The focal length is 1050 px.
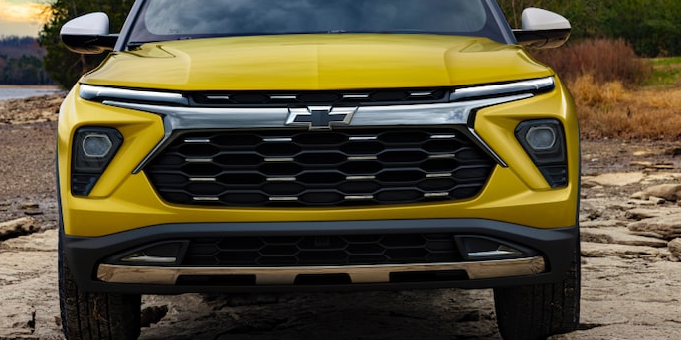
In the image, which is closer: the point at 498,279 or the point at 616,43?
the point at 498,279

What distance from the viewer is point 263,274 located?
12.0 ft

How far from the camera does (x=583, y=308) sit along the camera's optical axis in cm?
505

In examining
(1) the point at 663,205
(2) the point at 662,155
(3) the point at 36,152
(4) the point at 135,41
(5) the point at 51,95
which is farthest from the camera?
(5) the point at 51,95

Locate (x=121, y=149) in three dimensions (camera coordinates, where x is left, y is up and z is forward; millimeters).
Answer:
(767, 71, 3653)

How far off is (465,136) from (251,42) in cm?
115

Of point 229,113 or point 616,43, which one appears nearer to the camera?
point 229,113

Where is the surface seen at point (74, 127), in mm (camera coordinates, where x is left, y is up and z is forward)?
(954, 151, 3724)

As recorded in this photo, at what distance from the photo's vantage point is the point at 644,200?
934 centimetres

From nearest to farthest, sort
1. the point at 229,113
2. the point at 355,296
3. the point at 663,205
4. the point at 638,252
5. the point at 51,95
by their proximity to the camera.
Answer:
the point at 229,113, the point at 355,296, the point at 638,252, the point at 663,205, the point at 51,95

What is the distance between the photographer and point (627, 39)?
3391cm

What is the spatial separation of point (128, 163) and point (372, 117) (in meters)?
0.86

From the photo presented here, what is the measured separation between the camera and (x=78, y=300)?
4.11 metres

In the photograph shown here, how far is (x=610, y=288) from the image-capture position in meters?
5.66

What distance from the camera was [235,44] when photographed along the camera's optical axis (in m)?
4.29

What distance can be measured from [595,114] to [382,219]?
51.3ft

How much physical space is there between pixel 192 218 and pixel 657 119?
14.6 m

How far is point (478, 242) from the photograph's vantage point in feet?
12.0

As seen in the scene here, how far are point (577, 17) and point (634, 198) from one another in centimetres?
2704

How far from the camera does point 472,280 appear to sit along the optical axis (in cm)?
373

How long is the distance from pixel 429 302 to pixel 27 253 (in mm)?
3090

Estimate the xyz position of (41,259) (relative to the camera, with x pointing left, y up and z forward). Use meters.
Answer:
(1.96, -0.59, 6.84)

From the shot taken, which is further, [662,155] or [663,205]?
[662,155]
